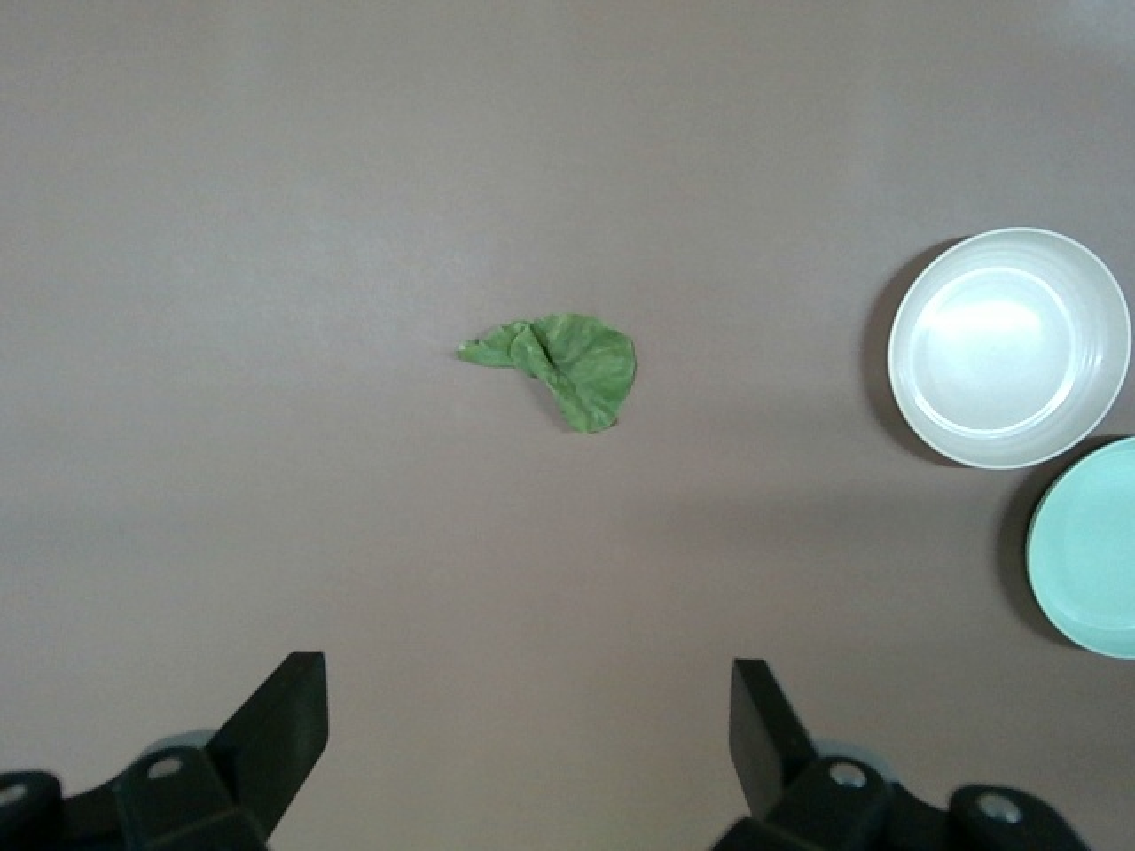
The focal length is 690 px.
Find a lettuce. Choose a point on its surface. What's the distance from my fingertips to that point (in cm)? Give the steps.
Where the fingertips would meet: at (529, 692), depth ≈ 16.4 cm
Lettuce: at (559, 367), depth ≈ 58.7 cm
Forward = object depth − fingertip depth = 58.7 − 16.4 = 42.3 cm
Right of the fingertips ≈ -0.1 cm
Down from the fingertips ≈ -11.8 cm
Straight-line distance = √(forward² + right² + down²) = √(42.3² + (-0.1)² + (-11.8)²) = 43.9 cm
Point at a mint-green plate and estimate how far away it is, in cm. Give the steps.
Position in the image: (1086, 552)
Opposite edges: (1080, 460), (1080, 646)
Apparent size = 646 − 460 = 186 px
Physical size ≈ 16.6 cm
Depth = focal length × physical size / apparent size = 690 × 16.6 / 186 = 61.6 cm
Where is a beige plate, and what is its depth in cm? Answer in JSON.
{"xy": [1009, 348], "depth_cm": 58.0}
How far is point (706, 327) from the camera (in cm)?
58.9
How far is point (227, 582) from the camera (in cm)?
62.2
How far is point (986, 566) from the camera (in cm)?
61.2
